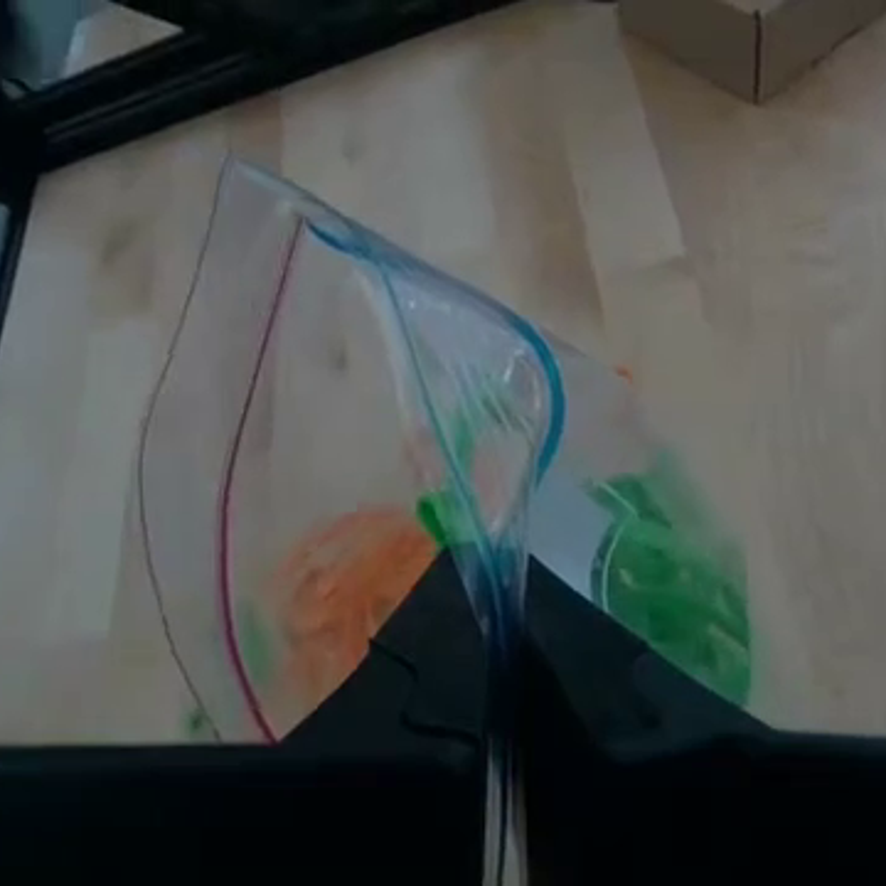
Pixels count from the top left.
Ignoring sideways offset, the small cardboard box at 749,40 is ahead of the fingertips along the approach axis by 32 centimeters.
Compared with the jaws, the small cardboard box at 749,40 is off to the right.
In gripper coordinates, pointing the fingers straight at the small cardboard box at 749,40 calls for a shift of 15 centimeters to the right and 10 centimeters up.
